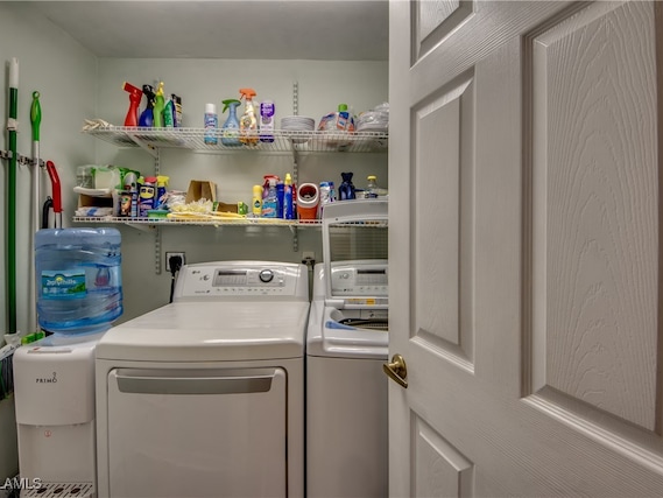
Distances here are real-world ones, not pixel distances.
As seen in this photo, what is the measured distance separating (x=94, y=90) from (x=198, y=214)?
1.20 m

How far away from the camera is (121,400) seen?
115 centimetres

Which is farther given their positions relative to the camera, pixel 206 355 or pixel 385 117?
pixel 385 117

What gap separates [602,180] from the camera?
0.40 m

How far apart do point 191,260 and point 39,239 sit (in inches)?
30.8

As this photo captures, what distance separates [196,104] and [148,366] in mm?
1740

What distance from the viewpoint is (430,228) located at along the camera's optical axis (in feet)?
2.35

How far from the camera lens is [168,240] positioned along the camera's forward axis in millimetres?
2218

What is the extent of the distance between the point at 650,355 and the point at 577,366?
0.09 m

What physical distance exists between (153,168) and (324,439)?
6.46ft

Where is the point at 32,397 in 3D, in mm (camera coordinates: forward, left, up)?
(1213, 1093, -541)

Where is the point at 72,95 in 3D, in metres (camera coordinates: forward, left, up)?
(2.00, 1.56, 0.93)

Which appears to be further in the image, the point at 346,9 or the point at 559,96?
the point at 346,9

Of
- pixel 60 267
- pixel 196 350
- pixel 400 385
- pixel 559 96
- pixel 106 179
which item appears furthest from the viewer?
pixel 106 179

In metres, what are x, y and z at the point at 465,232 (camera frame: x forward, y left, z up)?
(0.62, -0.26, 0.03)

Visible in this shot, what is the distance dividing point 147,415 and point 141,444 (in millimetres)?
107

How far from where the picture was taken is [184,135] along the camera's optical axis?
1908mm

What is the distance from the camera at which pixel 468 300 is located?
62 cm

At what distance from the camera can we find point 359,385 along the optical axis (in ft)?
3.75

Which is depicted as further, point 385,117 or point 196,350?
point 385,117

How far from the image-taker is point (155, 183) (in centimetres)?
201

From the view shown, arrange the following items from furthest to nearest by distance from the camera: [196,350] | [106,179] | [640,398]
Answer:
[106,179] > [196,350] > [640,398]

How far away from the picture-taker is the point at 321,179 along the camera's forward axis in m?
2.22
